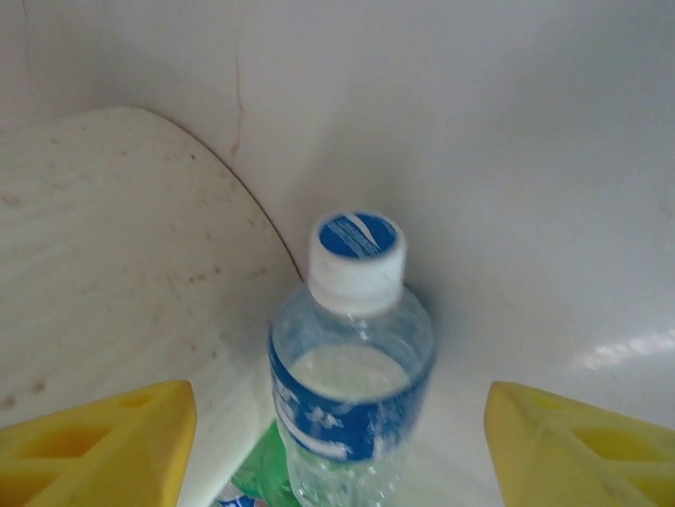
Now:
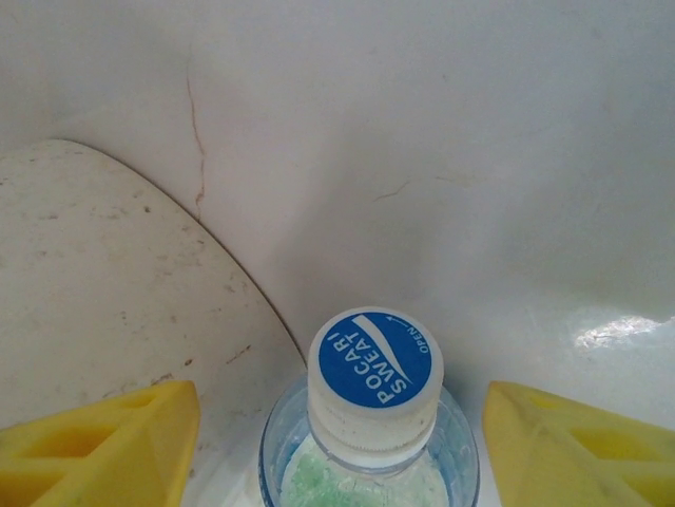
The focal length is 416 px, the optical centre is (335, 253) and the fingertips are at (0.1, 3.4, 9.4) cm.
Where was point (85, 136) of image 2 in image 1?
[148, 102]
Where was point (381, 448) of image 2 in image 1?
[360, 295]
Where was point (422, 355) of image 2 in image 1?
[390, 234]
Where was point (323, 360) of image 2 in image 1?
[322, 236]
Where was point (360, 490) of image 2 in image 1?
[344, 348]
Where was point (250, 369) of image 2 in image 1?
[262, 288]
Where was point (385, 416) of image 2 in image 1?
[361, 265]
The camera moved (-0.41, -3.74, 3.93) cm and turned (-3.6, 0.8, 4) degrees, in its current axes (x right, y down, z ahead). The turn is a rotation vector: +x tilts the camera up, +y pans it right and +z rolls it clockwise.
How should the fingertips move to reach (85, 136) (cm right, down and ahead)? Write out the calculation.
Match in image 1: (148, 102)
Lens distortion: small
Without the rotation = (148, 102) rotated by (3.6, -0.8, -4) degrees = (125, 85)
Parallax in y = 85 - 136 = -51 px
Pixels from centre = 85 - 253 = -168 px
Depth = (focal length * move down - pixels from centre * move ahead) / parallax = (416 * (-3.74) - (-168) * 3.93) / (-51) = (-1555.84 - (-660.24)) / (-51) = -895.6 / (-51) = 17.6 cm
Right of the camera = (x - centre x) * depth / focal length = (85 - 335) * 17.6 / 416 = -10.6 cm
Down from the camera = (y - centre y) * depth / focal length = (136 - 253) * 17.6 / 416 = -5.0 cm
Offset = (right, down, depth) - fingertips = (-10.6, -5.0, 17.6) - (0.1, 3.4, 9.4) = (-10.7, -8.4, 8.2) cm
Between the fingers? no
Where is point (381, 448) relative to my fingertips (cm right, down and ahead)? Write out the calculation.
Match in image 1: (360, 295)
Lens distortion: small
Without the rotation = (360, 295) rotated by (3.6, -0.8, -4) degrees = (356, 267)
Parallax in y = 267 - 448 = -181 px
Pixels from centre = 267 - 253 = 14 px
Depth = (focal length * move down - pixels from centre * move ahead) / parallax = (416 * (-3.74) - 14 * 3.93) / (-181) = (-1555.84 - 55.02) / (-181) = -1610.86 / (-181) = 8.9 cm
Right of the camera = (x - centre x) * depth / focal length = (381 - 335) * 8.9 / 416 = 1.0 cm
Down from the camera = (y - centre y) * depth / focal length = (448 - 253) * 8.9 / 416 = 4.2 cm
Offset = (right, down, depth) - fingertips = (1.0, 4.2, 8.9) - (0.1, 3.4, 9.4) = (0.9, 0.8, -0.5) cm
Between the fingers? yes
